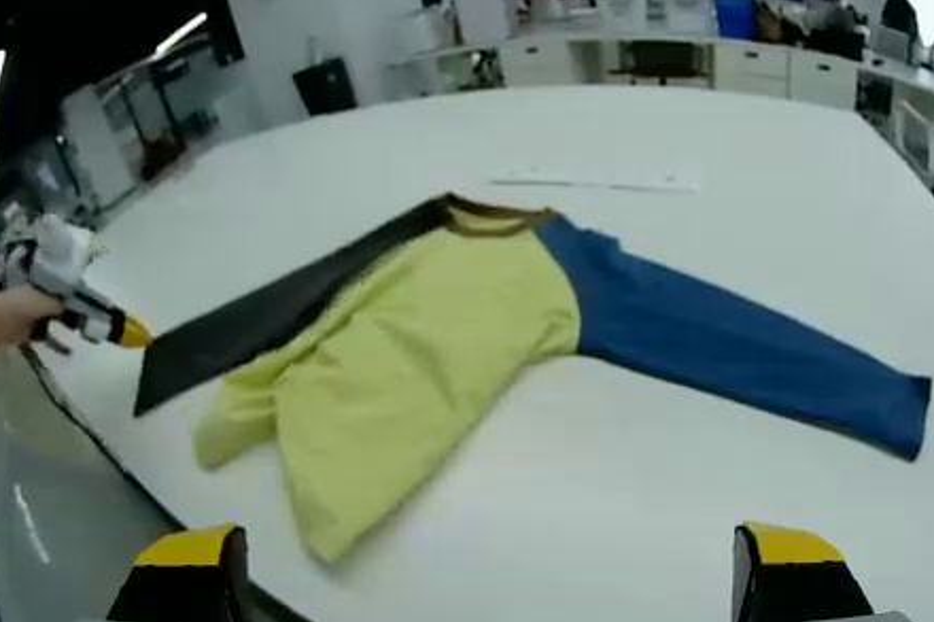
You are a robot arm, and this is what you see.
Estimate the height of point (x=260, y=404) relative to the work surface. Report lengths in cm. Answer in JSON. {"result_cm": 2.3}
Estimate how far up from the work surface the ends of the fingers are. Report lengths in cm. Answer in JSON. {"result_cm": 13.2}
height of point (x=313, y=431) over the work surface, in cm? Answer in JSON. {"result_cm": 2.2}
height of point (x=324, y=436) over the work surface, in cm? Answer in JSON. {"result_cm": 2.1}
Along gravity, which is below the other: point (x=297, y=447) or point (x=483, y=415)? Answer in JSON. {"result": "point (x=483, y=415)"}
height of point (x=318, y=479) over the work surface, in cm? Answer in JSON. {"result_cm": 2.2}
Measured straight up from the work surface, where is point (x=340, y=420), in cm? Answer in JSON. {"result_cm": 2.0}
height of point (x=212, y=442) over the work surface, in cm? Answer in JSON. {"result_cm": 2.0}
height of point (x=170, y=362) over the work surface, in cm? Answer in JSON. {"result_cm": 1.7}
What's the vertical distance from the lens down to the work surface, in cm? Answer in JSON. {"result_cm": 25.9}
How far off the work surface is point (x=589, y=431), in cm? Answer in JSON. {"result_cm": 0.0}
